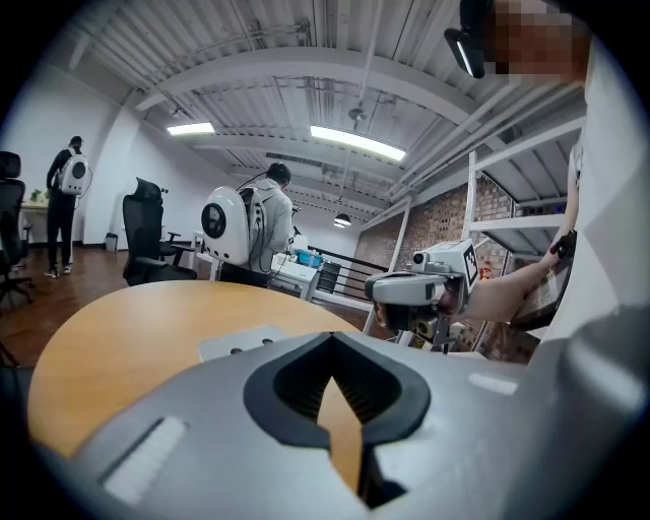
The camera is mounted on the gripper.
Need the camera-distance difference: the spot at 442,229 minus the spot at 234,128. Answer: -0.70 meters
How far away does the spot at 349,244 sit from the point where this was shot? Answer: 5.73 meters
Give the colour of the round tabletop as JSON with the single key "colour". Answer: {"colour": "light brown"}
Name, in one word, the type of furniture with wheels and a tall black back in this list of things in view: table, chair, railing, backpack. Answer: Chair
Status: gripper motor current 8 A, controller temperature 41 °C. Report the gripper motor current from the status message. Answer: 8 A
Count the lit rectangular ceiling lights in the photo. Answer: Two lights
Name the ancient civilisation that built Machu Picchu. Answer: Machu Picchu was built by the Inca civilisation.
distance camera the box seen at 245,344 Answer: 0.33 meters
